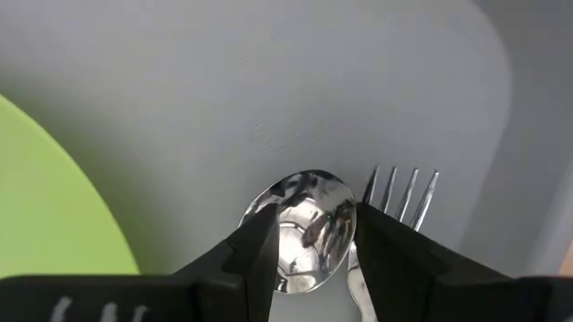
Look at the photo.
Depth-wise, the silver-tined fork at (406, 194) or pixel (361, 228): which comes first?
=> pixel (361, 228)
Give me the depth of pixel (177, 264). (Unit: mm) Digits only.
=> 134
For this image, determine the depth of the orange-handled spoon at (303, 227). (Unit: mm) Digits only.
=> 113
